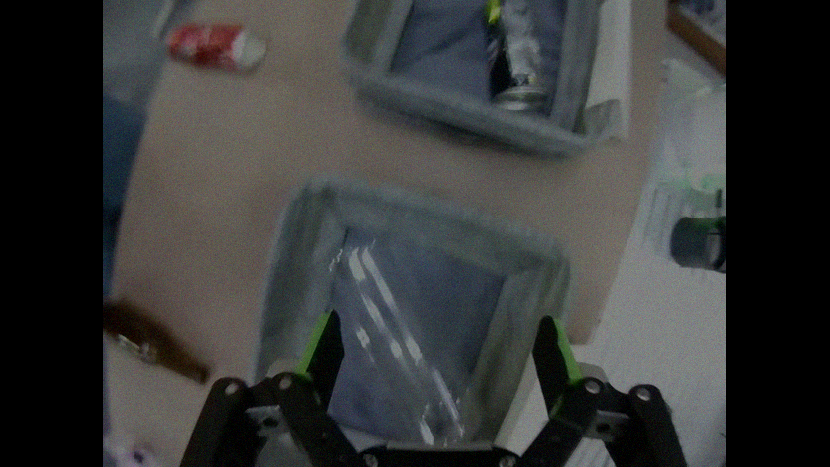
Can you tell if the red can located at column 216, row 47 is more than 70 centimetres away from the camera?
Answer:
no
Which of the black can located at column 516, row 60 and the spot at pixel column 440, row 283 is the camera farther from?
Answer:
the spot at pixel column 440, row 283
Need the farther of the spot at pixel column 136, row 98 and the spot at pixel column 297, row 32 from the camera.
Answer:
the spot at pixel column 136, row 98
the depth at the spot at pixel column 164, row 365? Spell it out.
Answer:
thirty-three centimetres
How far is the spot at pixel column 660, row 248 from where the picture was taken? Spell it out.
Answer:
forty-six centimetres
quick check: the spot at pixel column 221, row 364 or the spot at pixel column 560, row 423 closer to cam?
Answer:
the spot at pixel column 560, row 423
